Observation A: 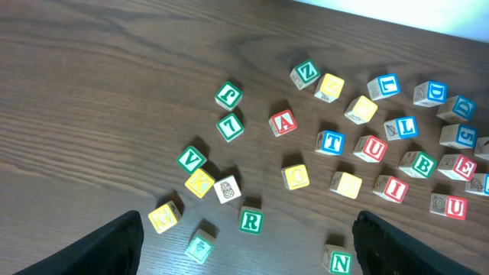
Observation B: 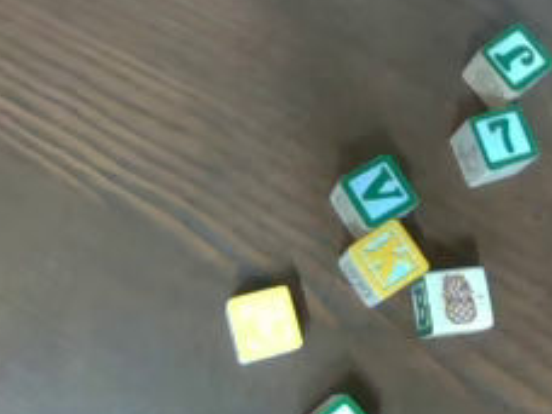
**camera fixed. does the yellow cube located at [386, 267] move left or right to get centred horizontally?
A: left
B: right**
A

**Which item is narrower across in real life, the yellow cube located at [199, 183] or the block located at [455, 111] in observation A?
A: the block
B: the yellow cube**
B

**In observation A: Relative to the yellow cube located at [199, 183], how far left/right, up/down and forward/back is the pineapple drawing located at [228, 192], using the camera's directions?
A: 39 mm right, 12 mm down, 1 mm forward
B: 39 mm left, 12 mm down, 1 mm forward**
A

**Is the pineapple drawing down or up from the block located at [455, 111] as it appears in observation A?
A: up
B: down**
B

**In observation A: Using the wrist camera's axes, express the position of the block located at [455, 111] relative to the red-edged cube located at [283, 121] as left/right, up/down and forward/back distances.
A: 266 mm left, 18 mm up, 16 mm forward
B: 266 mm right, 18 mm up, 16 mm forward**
B

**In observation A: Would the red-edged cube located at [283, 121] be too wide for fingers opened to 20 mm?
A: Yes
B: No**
A

